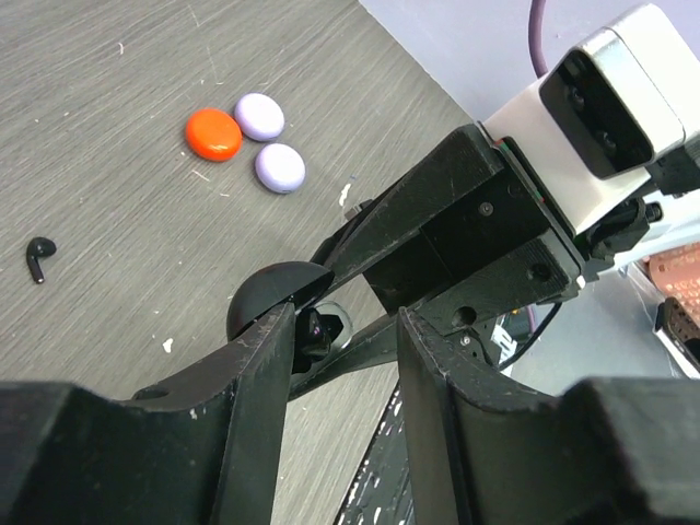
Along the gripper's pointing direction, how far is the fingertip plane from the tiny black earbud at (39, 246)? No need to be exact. about 11 centimetres
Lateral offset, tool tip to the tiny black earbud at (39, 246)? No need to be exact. 21 centimetres left
